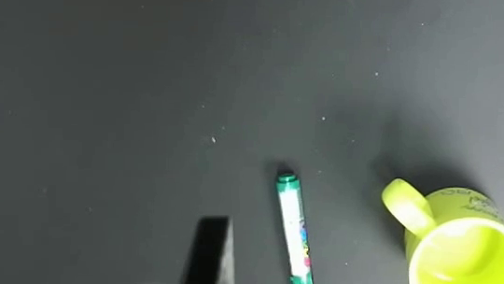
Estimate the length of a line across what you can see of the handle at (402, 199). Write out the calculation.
Physical size ≈ 4.4 cm
Edges: (387, 184), (428, 226)
Size in pixels = √((428 - 387)² + (226 - 184)²) = 59 px
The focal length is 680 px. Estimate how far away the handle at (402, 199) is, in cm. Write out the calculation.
Depth = focal length · physical size / size in pixels = 680 · 4.4 / 59 = 50.7 cm
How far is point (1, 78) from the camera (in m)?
0.59
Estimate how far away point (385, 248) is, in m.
0.58
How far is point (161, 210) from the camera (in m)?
0.60
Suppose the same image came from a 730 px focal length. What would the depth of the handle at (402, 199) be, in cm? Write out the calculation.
Depth = focal length · physical size / size in pixels = 730 · 4.4 / 59 = 54.4 cm
